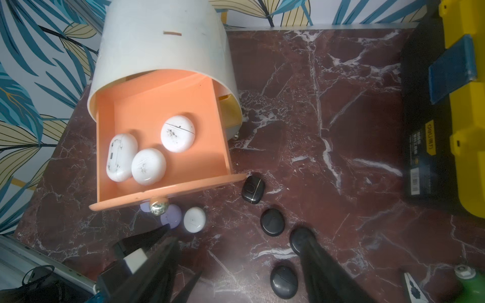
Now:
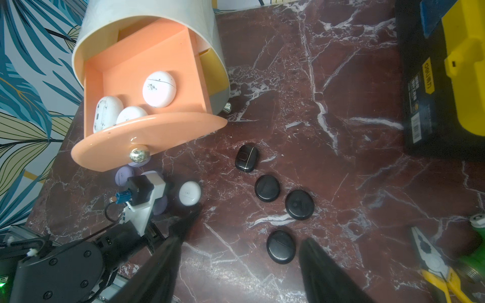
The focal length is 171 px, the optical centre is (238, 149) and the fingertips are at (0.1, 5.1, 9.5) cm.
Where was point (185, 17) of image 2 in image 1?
[210, 67]
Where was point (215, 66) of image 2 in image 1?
[232, 108]
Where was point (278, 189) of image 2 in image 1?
[283, 224]
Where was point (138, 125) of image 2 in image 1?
[166, 192]
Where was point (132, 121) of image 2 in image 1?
[160, 188]
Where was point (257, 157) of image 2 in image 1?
[263, 189]
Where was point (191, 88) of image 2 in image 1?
[212, 136]
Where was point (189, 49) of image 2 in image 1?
[212, 100]
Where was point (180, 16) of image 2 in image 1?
[205, 68]
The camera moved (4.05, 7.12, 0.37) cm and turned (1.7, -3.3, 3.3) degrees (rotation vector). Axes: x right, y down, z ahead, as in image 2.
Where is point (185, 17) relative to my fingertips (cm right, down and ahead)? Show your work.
In image 1: (210, 67)
Lens distortion: small
With the camera's turn undone = (210, 67) rotated by (-1.7, 3.3, -3.3) degrees = (216, 75)
Parallax in y = 75 − 17 = 58 px
Pixels from centre = 75 − 149 = -74 px
Depth = (focal length × move down − pixels from centre × move ahead) / parallax = (171 × 7.12 − (-74) × 0.37) / 58 = (1217.52 − (-27.38)) / 58 = 1244.9 / 58 = 21.5 cm
Right of the camera ≈ -6.6 cm
Down from the camera ≈ -15.5 cm
From the fingertips = (right, down, depth) − fingertips = (-6.6, -15.5, 21.5) − (0.1, 5.1, 9.5) = (-6.7, -20.6, 12.0) cm
Would the fingertips close on that exact spot? no
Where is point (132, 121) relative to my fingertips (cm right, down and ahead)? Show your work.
In image 1: (160, 188)
Lens distortion: small
With the camera's turn undone = (160, 188) rotated by (-1.7, 3.3, -3.3) degrees = (174, 196)
Parallax in y = 196 − 121 = 75 px
Pixels from centre = 196 − 149 = 47 px
Depth = (focal length × move down − pixels from centre × move ahead) / parallax = (171 × 7.12 − 47 × 0.37) / 75 = (1217.52 − 17.39) / 75 = 1200.13 / 75 = 16.0 cm
Right of the camera ≈ -9.9 cm
Down from the camera ≈ -2.4 cm
From the fingertips = (right, down, depth) − fingertips = (-9.9, -2.4, 16.0) − (0.1, 5.1, 9.5) = (-10.0, -7.5, 6.5) cm
Would the fingertips close on that exact spot? no
